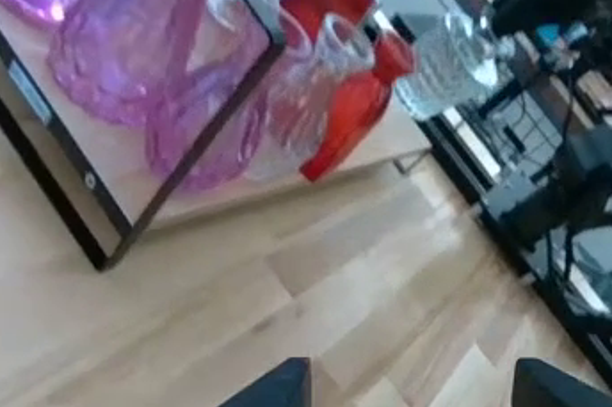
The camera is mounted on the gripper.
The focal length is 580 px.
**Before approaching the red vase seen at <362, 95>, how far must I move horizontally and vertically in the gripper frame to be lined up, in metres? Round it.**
Left by 0.02 metres / up by 0.04 metres.

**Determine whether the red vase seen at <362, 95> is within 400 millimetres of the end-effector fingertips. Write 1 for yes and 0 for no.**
1

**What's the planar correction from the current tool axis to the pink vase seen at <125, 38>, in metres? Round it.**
Left by 0.14 metres / up by 0.07 metres.

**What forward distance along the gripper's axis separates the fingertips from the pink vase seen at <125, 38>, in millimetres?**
229 millimetres.

